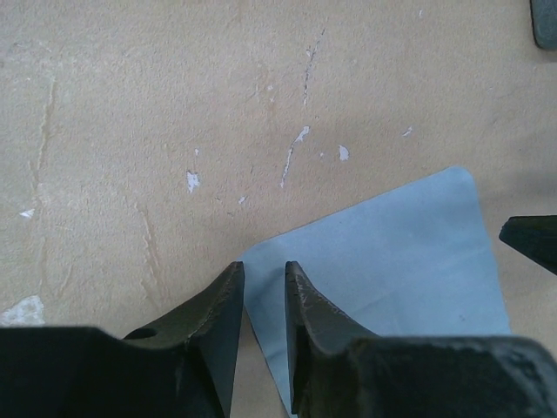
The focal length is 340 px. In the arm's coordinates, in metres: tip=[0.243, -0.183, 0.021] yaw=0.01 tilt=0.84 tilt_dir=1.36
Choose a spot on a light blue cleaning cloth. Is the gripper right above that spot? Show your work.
Light blue cleaning cloth: at (403, 259)
Where the gripper would land: (260, 265)
Offset right in the image ≈ 0.075 m
Offset up in the image ≈ 0.000 m
Image right, in the arm's axes = (cos(yaw), sin(yaw)) = (cos(0.01), sin(0.01)) = (1.000, 0.010)
Image up, in the arm's axes = (-sin(yaw), cos(yaw)) = (-0.010, 1.000)
Move = offset right × image right + offset up × image up = 0.075 × (1.000, 0.010) + 0.000 × (-0.010, 1.000) = (0.075, 0.001) m
Goal = tip + move = (0.243, -0.183) + (0.075, 0.001) = (0.318, -0.182) m
Distance to move = √(0.075² + 0.001²) = 0.075 m
Lined up (within 0.02 m)? 0.075 ≥ 0.02, so no
